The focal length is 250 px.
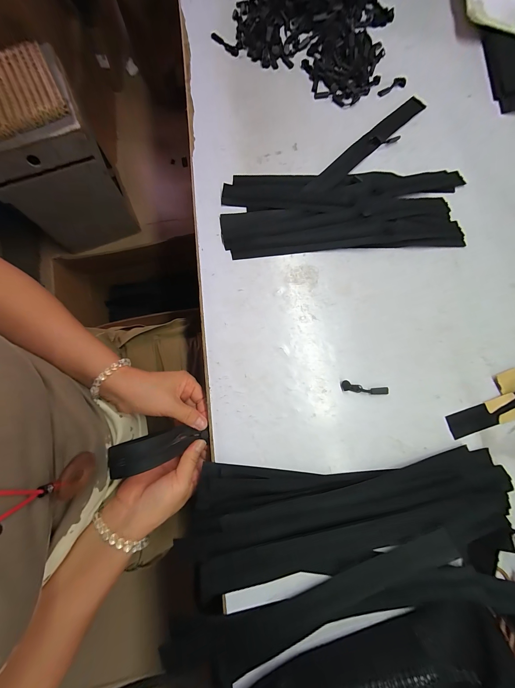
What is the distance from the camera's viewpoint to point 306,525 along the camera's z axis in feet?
0.949

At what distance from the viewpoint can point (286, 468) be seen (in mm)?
309

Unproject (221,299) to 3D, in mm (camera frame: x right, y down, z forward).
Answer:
(-51, -63, 351)

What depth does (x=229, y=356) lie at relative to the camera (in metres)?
0.335

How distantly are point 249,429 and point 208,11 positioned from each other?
29.47 inches

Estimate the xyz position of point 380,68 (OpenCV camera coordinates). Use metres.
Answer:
(0.220, -0.495, 0.444)

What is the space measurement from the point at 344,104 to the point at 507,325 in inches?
17.38

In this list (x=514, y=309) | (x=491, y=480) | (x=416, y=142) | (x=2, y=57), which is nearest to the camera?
(x=491, y=480)

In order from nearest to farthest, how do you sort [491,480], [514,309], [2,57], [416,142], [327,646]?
[327,646], [491,480], [514,309], [416,142], [2,57]

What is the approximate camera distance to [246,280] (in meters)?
0.356

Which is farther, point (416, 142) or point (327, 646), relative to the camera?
point (416, 142)

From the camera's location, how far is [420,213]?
14.81 inches

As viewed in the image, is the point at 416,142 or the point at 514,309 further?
the point at 416,142

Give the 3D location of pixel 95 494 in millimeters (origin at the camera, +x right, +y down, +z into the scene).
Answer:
(-173, 160, 263)

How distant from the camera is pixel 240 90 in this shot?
418 mm

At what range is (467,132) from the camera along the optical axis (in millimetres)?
421

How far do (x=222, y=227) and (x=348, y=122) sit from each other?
0.288 m

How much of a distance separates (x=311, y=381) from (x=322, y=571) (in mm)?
218

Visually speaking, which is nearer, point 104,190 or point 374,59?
point 374,59

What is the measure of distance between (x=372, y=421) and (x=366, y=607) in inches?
7.90

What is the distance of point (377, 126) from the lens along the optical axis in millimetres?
414

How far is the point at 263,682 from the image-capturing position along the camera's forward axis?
0.255 meters

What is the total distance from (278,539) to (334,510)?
0.073 metres
